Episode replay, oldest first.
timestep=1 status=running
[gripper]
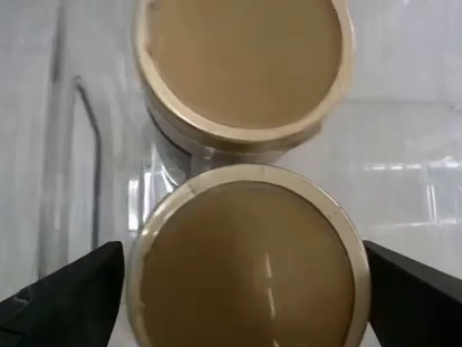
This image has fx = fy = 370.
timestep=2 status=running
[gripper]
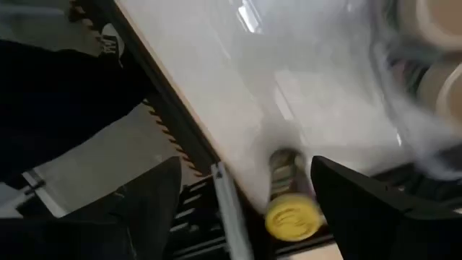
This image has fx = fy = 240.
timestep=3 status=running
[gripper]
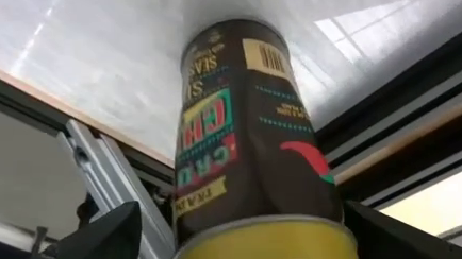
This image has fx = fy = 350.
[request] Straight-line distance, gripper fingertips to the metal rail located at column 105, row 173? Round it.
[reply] 11 cm
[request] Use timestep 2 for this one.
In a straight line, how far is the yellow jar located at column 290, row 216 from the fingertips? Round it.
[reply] 13 cm
